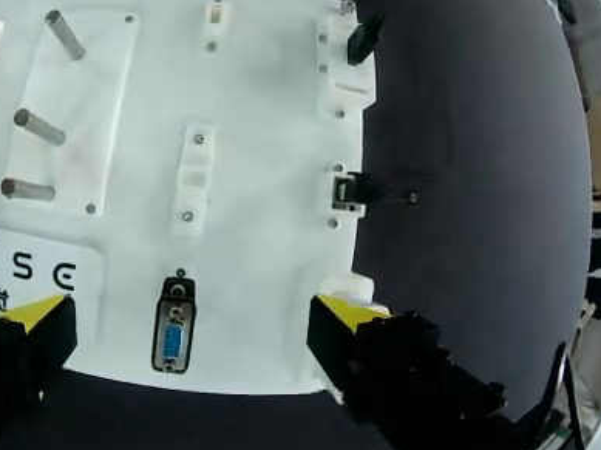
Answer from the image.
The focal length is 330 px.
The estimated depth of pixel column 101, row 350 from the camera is 146 mm.
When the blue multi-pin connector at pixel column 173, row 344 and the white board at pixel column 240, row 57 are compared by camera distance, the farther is the white board.
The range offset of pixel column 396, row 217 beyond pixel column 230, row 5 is 46 mm.
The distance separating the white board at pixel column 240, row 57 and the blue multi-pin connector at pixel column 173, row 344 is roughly 150 mm.
